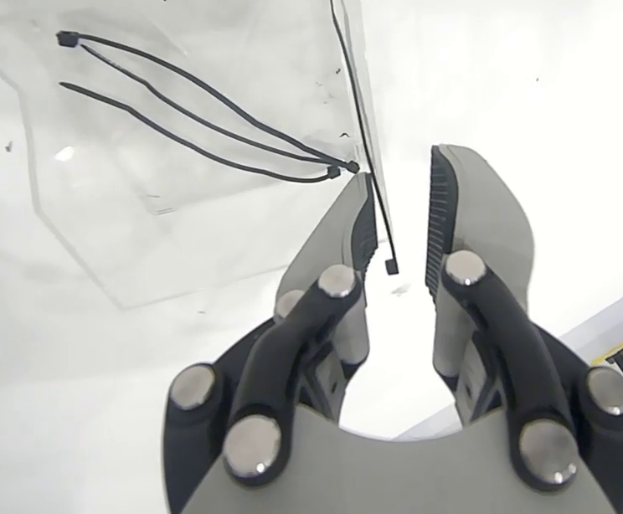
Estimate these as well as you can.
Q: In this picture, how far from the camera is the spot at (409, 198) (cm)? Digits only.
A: 18.2
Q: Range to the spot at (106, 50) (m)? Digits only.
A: 0.119
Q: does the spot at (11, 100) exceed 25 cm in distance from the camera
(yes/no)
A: no
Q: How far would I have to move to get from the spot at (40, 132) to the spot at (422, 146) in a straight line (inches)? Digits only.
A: 5.4
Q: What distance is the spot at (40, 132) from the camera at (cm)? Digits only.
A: 13.7
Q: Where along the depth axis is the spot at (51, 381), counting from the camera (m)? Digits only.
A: 0.244
